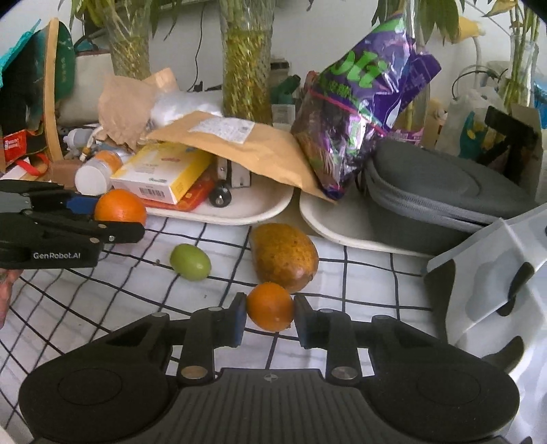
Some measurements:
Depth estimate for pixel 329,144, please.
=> 243mm
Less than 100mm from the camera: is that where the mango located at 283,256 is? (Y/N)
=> N
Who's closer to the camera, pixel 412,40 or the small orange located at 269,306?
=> the small orange located at 269,306
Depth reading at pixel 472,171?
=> 200mm
